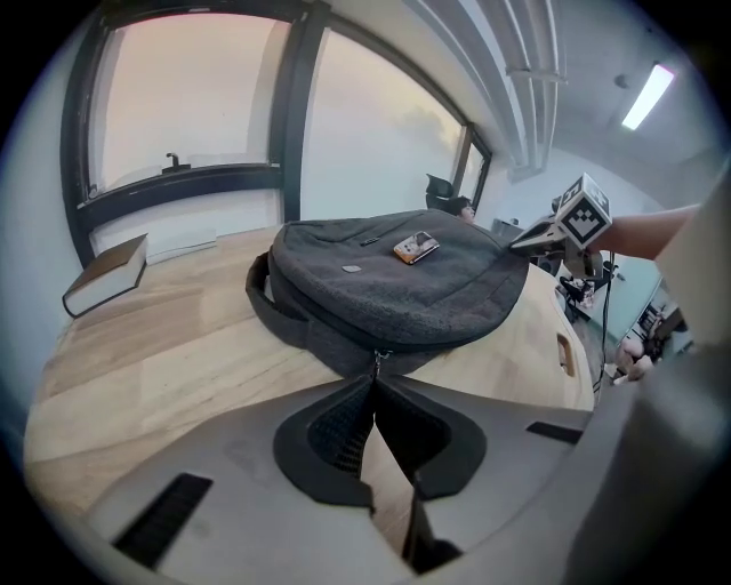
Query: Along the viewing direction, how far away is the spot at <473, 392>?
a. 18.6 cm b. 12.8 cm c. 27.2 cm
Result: b
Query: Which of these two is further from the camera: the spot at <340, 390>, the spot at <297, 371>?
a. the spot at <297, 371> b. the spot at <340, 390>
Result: a
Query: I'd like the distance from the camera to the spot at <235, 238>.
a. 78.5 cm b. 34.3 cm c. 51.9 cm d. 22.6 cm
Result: b
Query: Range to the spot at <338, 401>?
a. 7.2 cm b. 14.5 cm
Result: a
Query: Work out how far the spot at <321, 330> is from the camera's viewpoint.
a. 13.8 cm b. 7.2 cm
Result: a
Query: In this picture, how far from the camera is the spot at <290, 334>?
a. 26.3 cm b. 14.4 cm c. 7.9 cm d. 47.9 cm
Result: b
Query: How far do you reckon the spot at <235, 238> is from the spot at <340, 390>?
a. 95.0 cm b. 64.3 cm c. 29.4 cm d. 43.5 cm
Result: d
